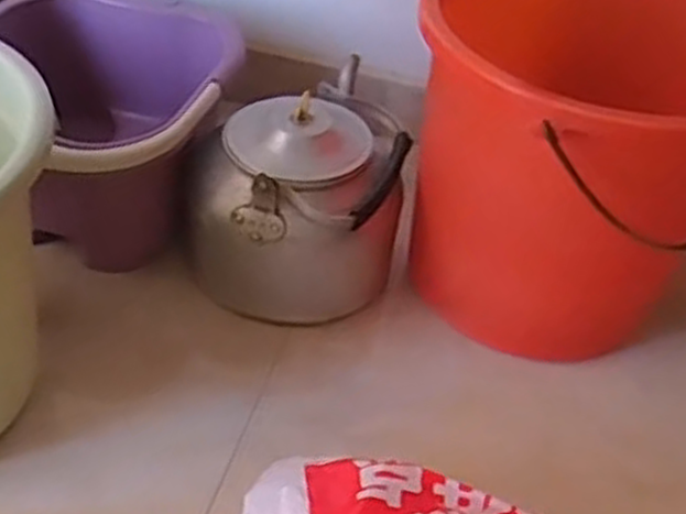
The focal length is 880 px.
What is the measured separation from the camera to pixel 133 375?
3.100 ft

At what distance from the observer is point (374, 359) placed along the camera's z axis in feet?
3.30

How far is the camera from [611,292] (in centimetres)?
90.4

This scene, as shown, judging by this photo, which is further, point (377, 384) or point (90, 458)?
point (377, 384)

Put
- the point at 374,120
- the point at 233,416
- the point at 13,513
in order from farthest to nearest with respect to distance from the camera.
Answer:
the point at 374,120 → the point at 233,416 → the point at 13,513

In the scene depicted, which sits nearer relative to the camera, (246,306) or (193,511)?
(193,511)

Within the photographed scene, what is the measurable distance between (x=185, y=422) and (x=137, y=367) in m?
0.09

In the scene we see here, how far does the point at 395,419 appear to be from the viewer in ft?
3.12

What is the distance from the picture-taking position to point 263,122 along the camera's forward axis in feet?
3.15

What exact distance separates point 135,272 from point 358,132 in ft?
1.01

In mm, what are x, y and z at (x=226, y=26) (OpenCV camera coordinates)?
(-145, -286, 1092)

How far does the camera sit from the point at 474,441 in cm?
94.2

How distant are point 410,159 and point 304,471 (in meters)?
0.44

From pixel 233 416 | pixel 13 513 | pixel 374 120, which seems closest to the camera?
pixel 13 513

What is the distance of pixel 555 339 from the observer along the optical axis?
100.2 cm

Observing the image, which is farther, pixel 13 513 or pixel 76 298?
pixel 76 298

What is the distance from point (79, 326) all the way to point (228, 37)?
15.87 inches

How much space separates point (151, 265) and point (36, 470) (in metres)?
0.28

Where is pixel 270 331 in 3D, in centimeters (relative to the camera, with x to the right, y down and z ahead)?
(-8.3, 8.6, 100.1)

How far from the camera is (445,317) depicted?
103.7 cm

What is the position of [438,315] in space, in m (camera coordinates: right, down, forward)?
(0.113, 0.069, 1.049)

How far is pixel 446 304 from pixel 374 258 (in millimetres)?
99

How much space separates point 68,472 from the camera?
0.84 meters
